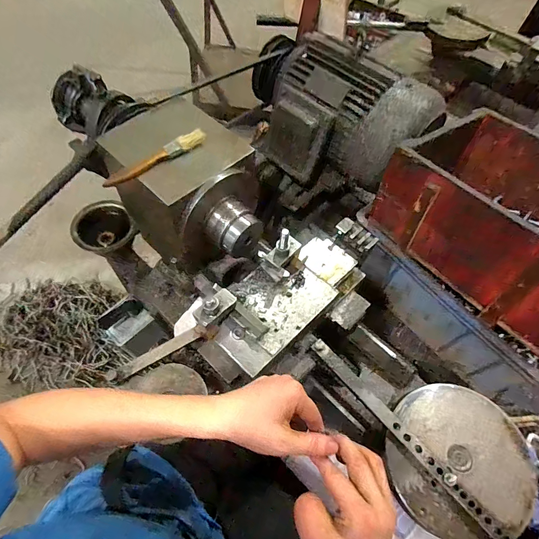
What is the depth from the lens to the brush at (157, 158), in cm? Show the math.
Opposite edges: (102, 184), (205, 133)
True size across the line of sight ≈ 15.7 cm
Apparent size = √((205 − 102)² + (184 − 133)²) = 115 px
Focal length ≈ 340 px
Depth = focal length × true size / apparent size = 340 × 15.7 / 115 = 46.4 cm
